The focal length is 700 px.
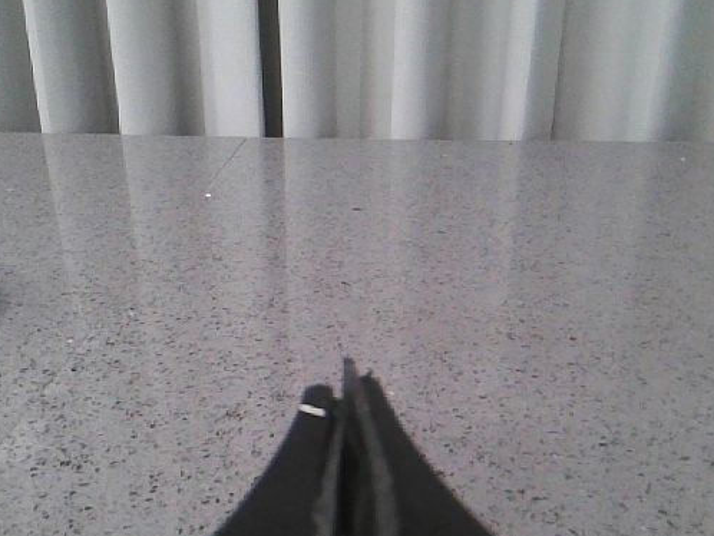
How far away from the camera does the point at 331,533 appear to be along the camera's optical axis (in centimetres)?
7.4

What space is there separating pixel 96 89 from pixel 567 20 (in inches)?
19.53

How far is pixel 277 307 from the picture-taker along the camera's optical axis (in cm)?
37.5

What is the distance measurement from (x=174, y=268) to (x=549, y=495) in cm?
25.8

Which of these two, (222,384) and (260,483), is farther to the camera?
(222,384)

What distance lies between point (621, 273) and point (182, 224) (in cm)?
28.8

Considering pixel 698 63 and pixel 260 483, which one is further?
pixel 698 63

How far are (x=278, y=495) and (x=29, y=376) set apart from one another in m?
0.269

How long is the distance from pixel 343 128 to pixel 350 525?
2.272 ft

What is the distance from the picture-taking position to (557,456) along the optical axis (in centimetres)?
26.8

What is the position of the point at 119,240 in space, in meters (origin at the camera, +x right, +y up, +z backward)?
(-0.157, 0.018, -0.462)

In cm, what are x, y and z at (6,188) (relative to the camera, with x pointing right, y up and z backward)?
(-28.3, 6.4, -56.2)

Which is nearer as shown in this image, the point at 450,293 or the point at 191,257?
the point at 450,293

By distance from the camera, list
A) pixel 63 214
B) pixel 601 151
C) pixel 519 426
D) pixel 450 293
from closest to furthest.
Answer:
1. pixel 519 426
2. pixel 450 293
3. pixel 63 214
4. pixel 601 151

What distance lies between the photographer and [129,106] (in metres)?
0.742

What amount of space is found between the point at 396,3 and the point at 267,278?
0.394m

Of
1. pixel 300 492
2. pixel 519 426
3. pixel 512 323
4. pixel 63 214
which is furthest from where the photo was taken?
pixel 63 214

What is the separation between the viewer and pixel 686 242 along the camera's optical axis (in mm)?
467

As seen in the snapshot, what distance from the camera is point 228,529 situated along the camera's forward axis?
74 millimetres

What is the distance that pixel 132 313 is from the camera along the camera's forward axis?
36.8cm

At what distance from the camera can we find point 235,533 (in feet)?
0.242

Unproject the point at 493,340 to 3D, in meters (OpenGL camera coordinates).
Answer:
(0.066, -0.035, -0.346)

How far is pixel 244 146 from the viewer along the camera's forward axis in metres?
0.695
